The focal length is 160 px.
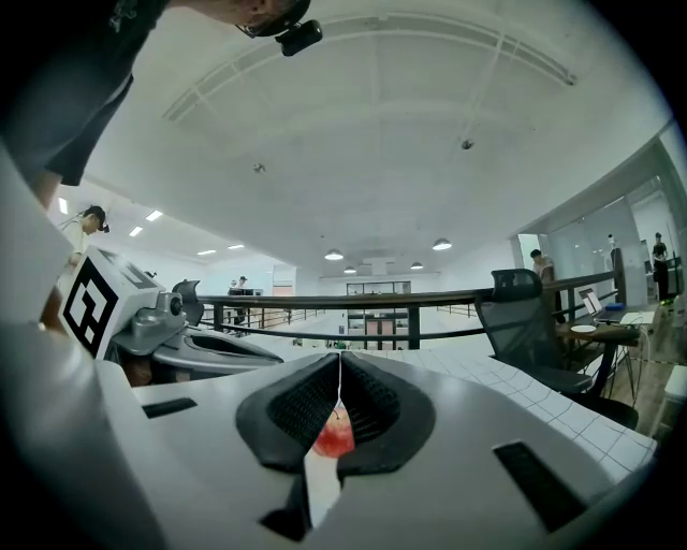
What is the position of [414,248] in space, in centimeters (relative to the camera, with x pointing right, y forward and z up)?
(279.9, 600.5, 87.2)

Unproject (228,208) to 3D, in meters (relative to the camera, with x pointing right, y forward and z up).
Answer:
(-2.597, 3.073, 1.398)

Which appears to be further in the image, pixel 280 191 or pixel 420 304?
pixel 280 191

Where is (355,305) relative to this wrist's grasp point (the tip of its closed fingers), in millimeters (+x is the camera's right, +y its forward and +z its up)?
(75, 767, -137)

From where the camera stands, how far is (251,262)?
5.817 metres

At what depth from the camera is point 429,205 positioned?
3.797m

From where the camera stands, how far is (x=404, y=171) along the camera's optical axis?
9.391 feet

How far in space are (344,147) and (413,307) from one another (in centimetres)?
281.5

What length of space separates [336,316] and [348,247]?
10.469ft

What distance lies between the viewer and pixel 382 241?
5.660 metres

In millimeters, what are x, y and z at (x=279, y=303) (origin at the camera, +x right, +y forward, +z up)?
(-399, 965, -204)

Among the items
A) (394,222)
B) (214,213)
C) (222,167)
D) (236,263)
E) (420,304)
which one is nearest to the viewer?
(420,304)

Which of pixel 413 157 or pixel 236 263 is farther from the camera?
pixel 236 263

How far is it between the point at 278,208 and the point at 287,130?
2023 mm

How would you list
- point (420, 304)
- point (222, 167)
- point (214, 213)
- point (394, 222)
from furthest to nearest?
point (394, 222) → point (214, 213) → point (222, 167) → point (420, 304)

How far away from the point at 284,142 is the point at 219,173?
144.3 cm

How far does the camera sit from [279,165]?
2602 mm

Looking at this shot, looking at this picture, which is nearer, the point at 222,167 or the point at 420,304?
the point at 420,304

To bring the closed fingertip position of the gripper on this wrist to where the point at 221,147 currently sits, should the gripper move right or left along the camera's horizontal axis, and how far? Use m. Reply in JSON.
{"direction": "left", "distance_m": 2.043}

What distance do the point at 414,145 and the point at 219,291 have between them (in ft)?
24.646

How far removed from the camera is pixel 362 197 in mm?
3616

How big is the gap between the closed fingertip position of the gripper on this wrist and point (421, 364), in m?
0.579

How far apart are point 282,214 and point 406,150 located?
3.200m

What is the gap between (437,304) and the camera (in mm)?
784

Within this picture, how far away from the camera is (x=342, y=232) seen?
507.5cm

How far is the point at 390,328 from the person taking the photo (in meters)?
6.990

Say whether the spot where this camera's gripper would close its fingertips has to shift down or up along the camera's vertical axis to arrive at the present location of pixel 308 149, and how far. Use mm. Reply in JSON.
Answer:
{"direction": "up", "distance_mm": 2127}
